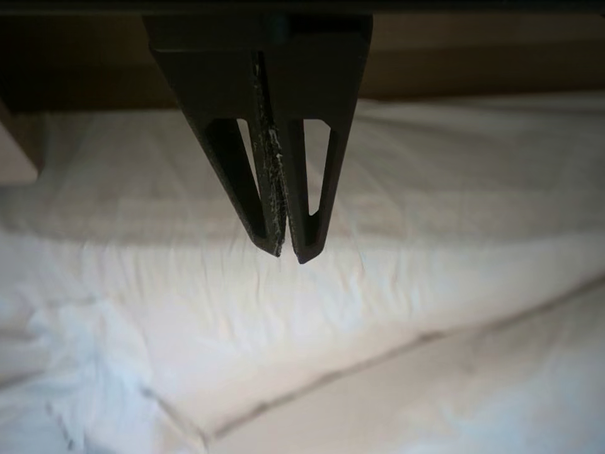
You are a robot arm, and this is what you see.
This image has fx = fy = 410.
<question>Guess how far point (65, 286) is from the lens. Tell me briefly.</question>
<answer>47.4 cm.</answer>
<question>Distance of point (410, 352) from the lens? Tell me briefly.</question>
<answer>It's about 55.2 cm away.</answer>
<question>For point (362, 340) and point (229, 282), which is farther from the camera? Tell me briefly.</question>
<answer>That would be point (362, 340).</answer>
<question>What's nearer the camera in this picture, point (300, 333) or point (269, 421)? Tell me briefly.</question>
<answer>Point (300, 333) is nearer.</answer>
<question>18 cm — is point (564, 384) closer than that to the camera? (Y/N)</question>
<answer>N</answer>
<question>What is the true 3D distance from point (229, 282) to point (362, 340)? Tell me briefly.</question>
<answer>Around 20.9 cm.</answer>
